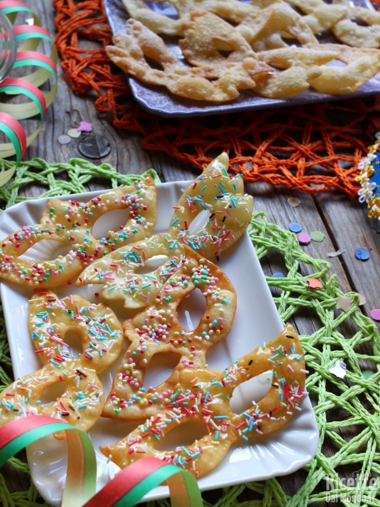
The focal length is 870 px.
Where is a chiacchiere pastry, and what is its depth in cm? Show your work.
Location: (217, 411)
Opposite edges: (117, 464), (304, 362)
Apparent size = sqrt((304 - 117)^2 + (464 - 362)^2) = 213 px
Actual size: about 11.5 cm
Depth = focal length * actual size / apparent size = 870 * 11.5 / 213 = 47.0 cm
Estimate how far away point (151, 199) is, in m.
0.546
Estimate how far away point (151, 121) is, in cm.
63.2
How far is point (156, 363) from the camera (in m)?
0.498
